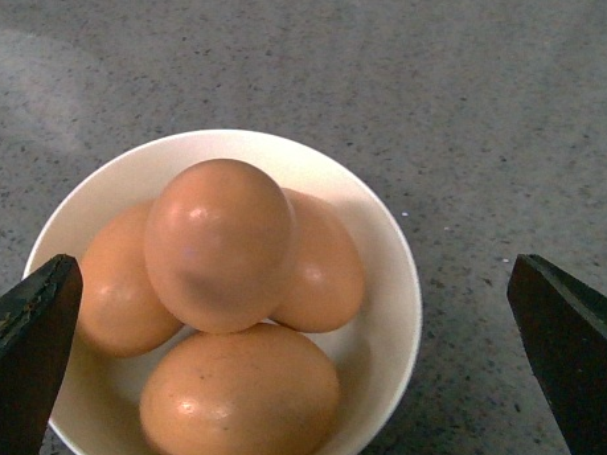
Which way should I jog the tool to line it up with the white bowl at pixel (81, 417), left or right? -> left
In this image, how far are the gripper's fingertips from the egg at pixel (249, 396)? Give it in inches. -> 2.1
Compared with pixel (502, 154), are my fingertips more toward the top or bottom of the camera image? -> bottom
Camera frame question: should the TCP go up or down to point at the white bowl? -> down
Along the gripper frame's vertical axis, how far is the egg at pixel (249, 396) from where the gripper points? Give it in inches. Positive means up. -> -2.1
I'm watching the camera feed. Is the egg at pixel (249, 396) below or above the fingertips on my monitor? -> below
